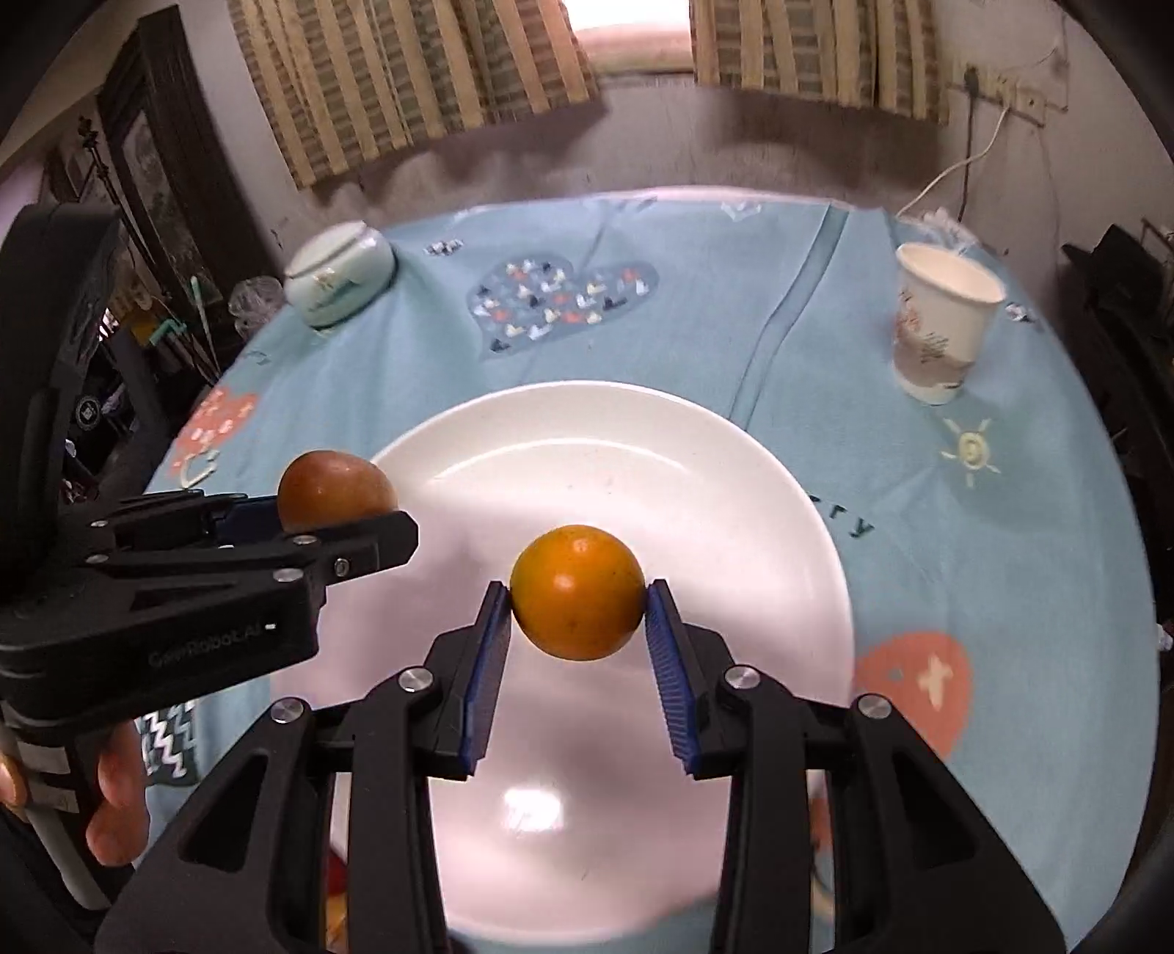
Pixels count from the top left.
What are the camera-frame x, y, z coordinates of the paper cup, in mm? The axes are x right, y down, z forward. [199, -76, 191]
